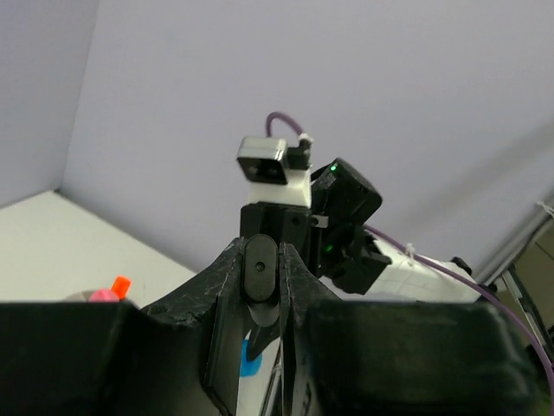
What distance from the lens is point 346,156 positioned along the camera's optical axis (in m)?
0.726

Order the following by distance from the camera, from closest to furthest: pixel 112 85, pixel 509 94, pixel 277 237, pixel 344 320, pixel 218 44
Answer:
pixel 344 320
pixel 277 237
pixel 509 94
pixel 218 44
pixel 112 85

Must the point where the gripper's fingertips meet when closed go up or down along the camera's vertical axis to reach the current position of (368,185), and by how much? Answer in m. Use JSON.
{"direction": "up", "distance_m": 0.044}

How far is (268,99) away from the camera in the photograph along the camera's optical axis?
71.6cm

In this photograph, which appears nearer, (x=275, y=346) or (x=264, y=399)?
(x=264, y=399)

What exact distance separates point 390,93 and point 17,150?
2.581 ft

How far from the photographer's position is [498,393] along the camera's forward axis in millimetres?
29

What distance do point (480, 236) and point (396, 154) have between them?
0.853 ft

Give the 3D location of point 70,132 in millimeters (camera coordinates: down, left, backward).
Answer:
(-196, 514, -838)

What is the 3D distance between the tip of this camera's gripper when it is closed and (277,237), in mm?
150

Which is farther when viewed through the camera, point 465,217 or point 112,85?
point 112,85

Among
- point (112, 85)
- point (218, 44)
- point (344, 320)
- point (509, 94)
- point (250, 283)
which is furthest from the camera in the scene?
point (112, 85)

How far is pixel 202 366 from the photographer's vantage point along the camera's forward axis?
63 millimetres

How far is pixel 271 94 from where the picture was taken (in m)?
0.711

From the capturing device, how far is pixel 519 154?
654 mm

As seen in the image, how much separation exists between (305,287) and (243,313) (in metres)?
0.036

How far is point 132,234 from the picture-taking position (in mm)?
920

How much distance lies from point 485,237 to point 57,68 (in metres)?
0.976

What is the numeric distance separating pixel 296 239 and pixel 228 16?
0.574 metres

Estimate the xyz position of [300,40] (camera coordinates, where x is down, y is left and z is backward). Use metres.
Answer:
(-0.334, -0.047, -0.662)

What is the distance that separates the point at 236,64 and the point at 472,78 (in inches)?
17.96

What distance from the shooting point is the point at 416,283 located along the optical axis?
451 mm

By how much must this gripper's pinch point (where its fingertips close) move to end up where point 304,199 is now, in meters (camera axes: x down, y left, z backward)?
(-0.027, -0.031, -0.160)

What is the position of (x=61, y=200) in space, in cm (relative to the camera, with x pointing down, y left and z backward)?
(-2.7, 55.3, -86.6)

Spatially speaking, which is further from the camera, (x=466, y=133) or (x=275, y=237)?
(x=466, y=133)

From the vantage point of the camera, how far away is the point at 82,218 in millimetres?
847

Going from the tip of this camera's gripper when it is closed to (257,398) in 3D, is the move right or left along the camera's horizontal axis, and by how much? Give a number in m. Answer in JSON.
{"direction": "left", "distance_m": 0.032}
